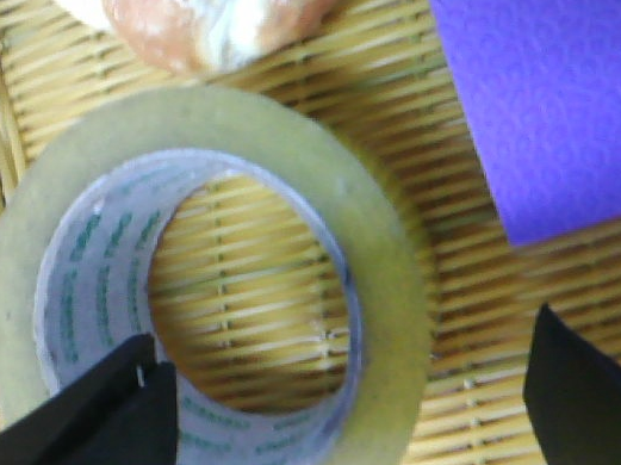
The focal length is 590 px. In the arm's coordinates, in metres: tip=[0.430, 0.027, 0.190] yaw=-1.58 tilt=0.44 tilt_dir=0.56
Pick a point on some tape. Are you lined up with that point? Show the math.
Tape: pixel (78, 233)
Going straight down, the gripper lands at: (362, 359)
Error right in the picture: about -0.071 m
Error up in the picture: about 0.029 m
Picture right, in the arm's axes = (cos(yaw), sin(yaw)) = (cos(-1.58), sin(-1.58)) = (-0.009, -1.000)
Picture up, in the arm's axes = (-sin(yaw), cos(yaw)) = (1.000, -0.009)
Move = error right * picture right + error up * picture up = -0.071 * (-0.009, -1.000) + 0.029 * (1.000, -0.009) = (0.030, 0.071) m
Target = tip + move = (0.430, 0.027) + (0.030, 0.071) = (0.460, 0.098) m
Distance to move = sqrt(0.030^2 + 0.071^2) = 0.077 m
Lined up (within 0.02 m)? 0.077 >= 0.02, so no
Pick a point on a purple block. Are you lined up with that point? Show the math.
Purple block: pixel (581, 42)
Going straight down, the gripper lands at: (362, 359)
Error right in the picture: about 0.043 m
Error up in the picture: about 0.061 m
Picture right, in the arm's axes = (cos(yaw), sin(yaw)) = (cos(-1.58), sin(-1.58)) = (-0.009, -1.000)
Picture up, in the arm's axes = (-sin(yaw), cos(yaw)) = (1.000, -0.009)
Move = error right * picture right + error up * picture up = 0.043 * (-0.009, -1.000) + 0.061 * (1.000, -0.009) = (0.061, -0.044) m
Target = tip + move = (0.430, 0.027) + (0.061, -0.044) = (0.491, -0.017) m
Distance to move = sqrt(0.061^2 + (-0.044)^2) = 0.075 m
Lined up (within 0.02 m)? 0.075 >= 0.02, so no
